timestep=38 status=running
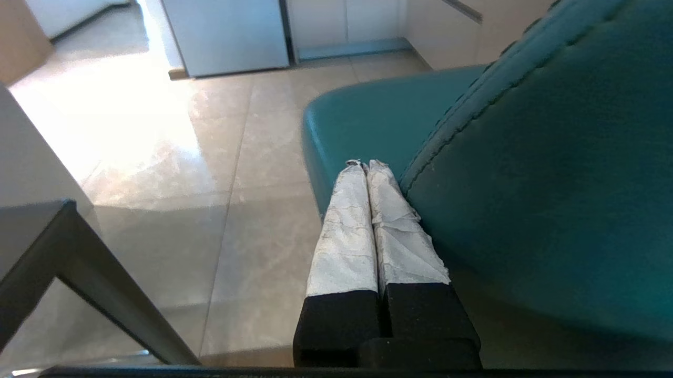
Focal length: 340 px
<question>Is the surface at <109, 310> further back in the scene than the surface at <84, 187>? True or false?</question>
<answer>false</answer>
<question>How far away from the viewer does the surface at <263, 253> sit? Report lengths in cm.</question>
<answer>106.6 cm</answer>
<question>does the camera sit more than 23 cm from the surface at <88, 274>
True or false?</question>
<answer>true</answer>
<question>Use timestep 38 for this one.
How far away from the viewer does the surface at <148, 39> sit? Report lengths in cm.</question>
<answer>279.6 cm</answer>
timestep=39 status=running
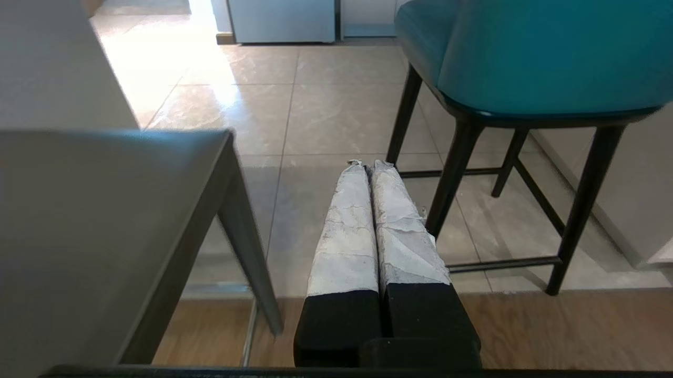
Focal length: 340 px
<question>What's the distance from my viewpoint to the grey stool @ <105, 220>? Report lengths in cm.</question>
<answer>31.5 cm</answer>
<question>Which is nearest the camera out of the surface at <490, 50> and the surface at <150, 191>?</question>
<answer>the surface at <150, 191></answer>
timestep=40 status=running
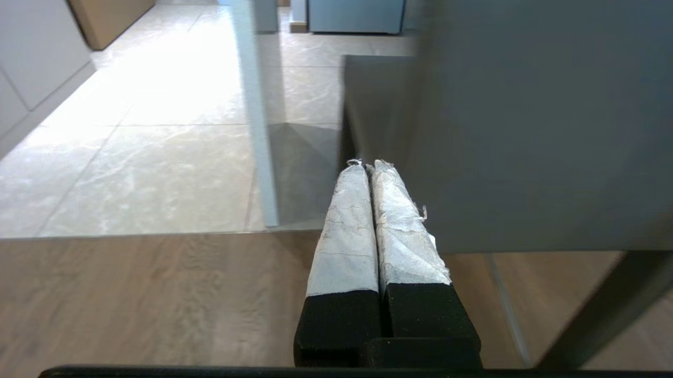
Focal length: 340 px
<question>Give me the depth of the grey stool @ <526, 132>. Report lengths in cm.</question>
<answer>24.5 cm</answer>
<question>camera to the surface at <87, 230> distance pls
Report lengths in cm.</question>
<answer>104.1 cm</answer>
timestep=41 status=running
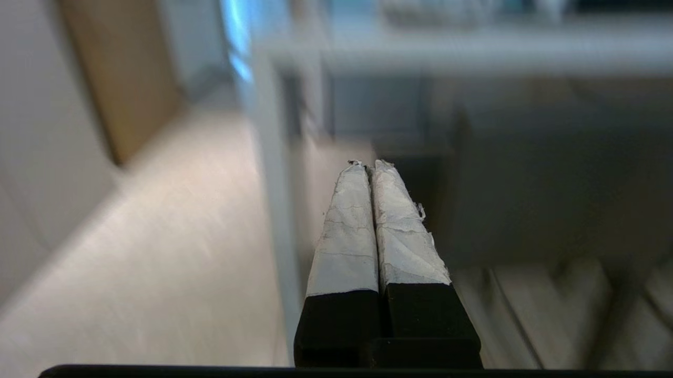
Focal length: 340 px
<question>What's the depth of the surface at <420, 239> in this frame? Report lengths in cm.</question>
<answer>9.6 cm</answer>
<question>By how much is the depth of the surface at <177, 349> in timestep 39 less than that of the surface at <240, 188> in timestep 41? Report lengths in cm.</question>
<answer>97.7 cm</answer>
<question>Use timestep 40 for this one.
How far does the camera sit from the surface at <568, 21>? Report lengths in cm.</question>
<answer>19.3 cm</answer>
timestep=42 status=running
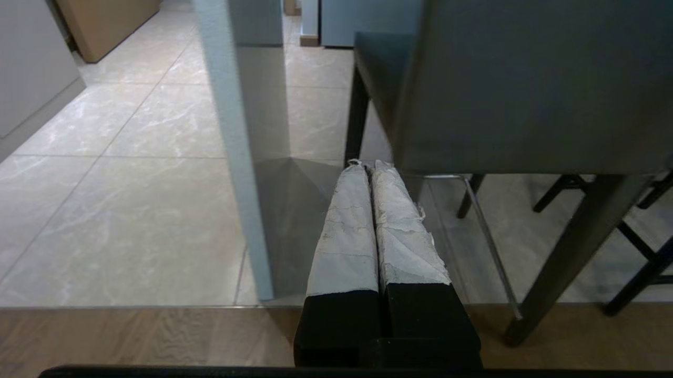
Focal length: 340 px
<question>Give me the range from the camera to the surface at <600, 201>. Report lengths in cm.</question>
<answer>53.4 cm</answer>
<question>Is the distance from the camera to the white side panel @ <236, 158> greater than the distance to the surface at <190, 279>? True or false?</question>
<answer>false</answer>
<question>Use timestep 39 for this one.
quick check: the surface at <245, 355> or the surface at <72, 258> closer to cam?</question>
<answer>the surface at <72, 258></answer>
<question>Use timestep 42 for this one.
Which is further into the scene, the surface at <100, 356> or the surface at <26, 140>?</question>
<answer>the surface at <26, 140></answer>
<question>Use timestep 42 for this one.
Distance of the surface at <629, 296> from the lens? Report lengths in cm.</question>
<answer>85.8 cm</answer>
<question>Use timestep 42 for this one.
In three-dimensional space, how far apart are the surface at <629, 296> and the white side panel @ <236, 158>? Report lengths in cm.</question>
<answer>101.0 cm</answer>
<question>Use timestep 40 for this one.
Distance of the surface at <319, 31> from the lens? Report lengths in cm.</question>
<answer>231.9 cm</answer>
